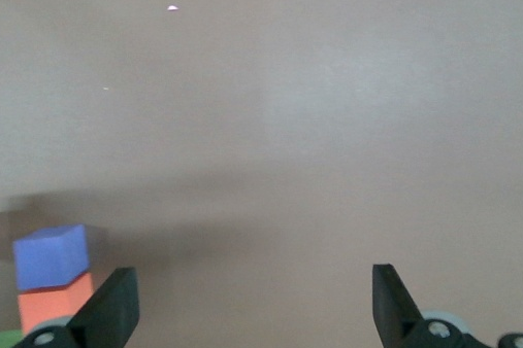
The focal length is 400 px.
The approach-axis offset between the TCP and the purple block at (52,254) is 11.8 in.
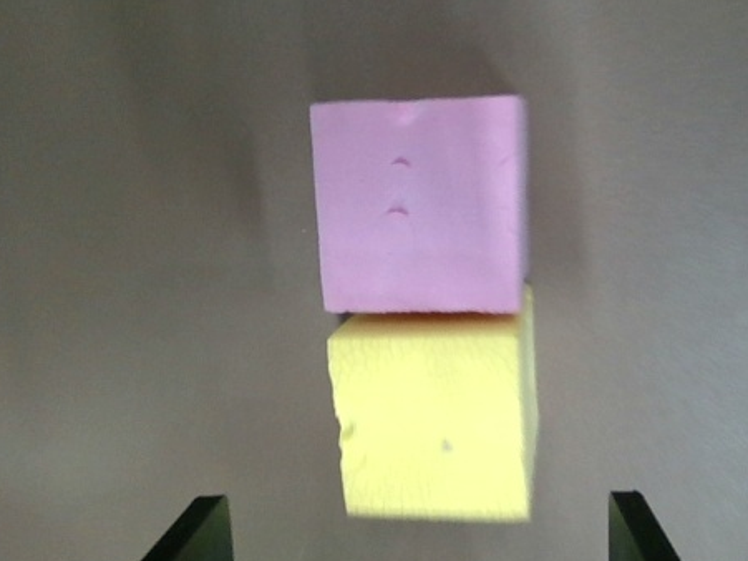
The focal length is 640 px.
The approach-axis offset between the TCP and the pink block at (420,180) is 1.0 in.
